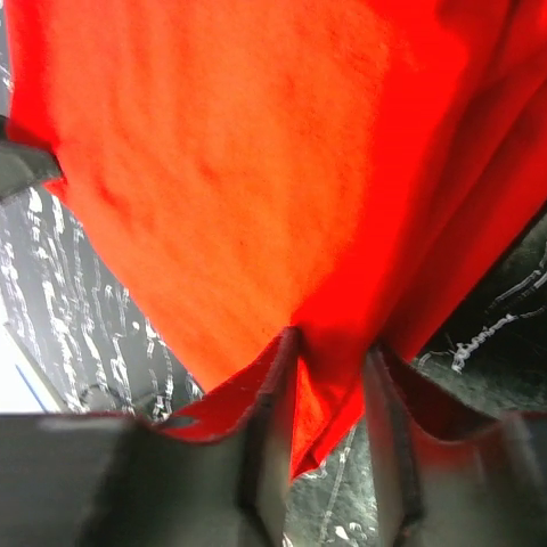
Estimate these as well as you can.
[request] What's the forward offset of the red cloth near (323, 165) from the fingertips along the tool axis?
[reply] 2.1 cm.
